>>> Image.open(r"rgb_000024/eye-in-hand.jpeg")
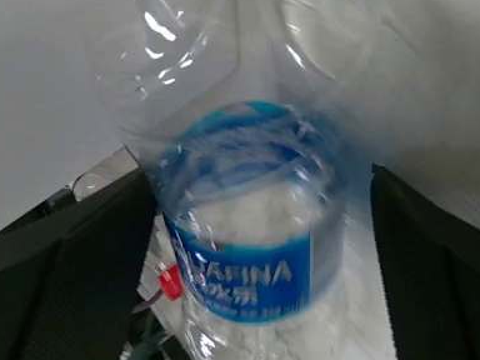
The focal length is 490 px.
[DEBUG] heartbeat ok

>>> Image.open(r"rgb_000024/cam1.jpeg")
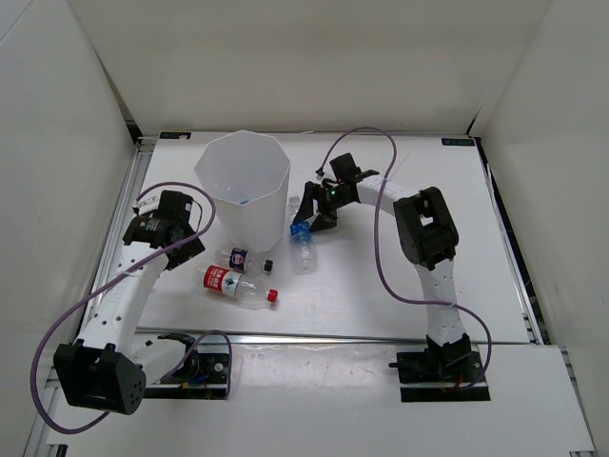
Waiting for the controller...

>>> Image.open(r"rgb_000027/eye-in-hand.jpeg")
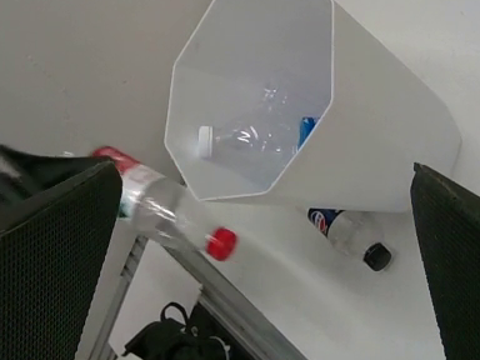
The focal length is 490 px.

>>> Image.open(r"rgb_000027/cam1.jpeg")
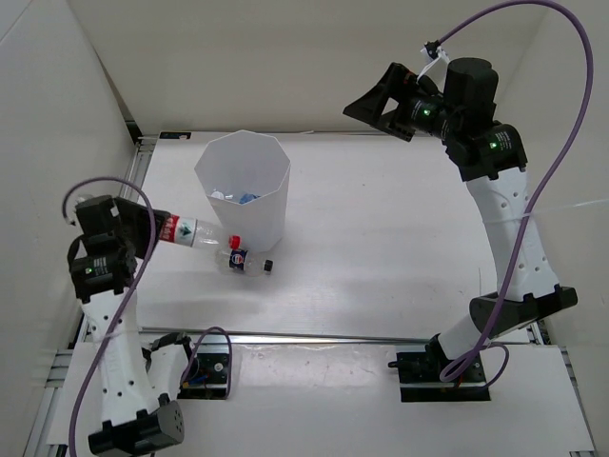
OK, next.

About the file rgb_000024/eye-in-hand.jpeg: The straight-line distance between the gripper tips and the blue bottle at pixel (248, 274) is 3.0 centimetres.
